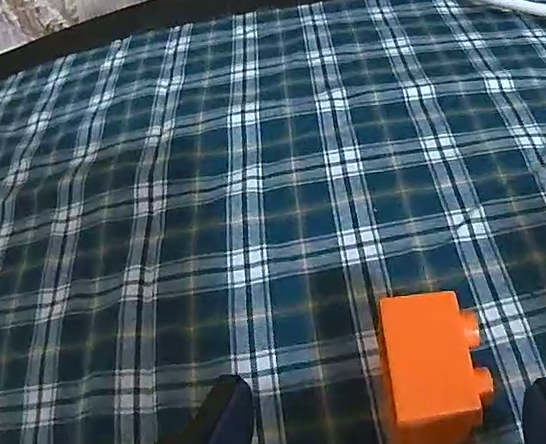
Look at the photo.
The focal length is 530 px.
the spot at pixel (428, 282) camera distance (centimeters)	15.8
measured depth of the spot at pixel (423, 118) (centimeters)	20.8
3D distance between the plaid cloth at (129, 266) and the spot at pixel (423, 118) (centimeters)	13.0
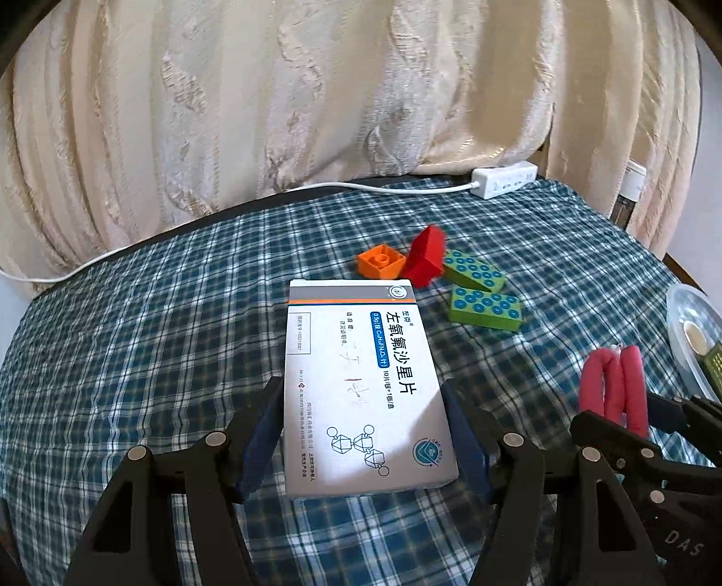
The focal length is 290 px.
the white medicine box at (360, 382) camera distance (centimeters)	10.8
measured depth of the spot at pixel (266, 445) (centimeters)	8.4
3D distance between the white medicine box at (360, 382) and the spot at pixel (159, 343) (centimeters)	22.2
